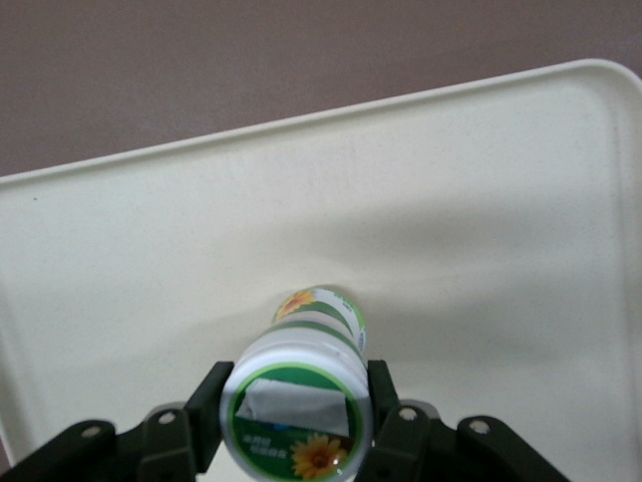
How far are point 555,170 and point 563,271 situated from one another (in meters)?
0.06

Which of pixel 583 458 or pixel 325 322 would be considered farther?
pixel 583 458

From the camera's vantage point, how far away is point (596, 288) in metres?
0.21

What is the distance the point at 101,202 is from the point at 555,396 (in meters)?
0.28

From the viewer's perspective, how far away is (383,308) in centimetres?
21.7

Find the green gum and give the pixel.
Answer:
[302,386]

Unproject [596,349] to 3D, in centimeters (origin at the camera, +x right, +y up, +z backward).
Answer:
(15.3, -6.1, -21.7)

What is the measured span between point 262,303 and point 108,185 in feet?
0.35

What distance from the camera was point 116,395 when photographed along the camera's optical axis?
0.754ft

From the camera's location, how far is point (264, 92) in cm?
20.1

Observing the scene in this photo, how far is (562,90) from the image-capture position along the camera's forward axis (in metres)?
0.19

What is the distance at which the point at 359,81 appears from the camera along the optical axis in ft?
0.65

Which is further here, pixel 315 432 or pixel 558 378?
pixel 558 378

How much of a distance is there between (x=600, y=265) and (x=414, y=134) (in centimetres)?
12.5

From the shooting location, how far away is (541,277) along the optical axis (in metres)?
0.21

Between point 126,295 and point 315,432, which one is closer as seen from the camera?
point 315,432

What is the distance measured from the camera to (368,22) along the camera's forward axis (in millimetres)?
194

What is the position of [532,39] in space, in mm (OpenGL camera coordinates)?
(104, 102, -194)
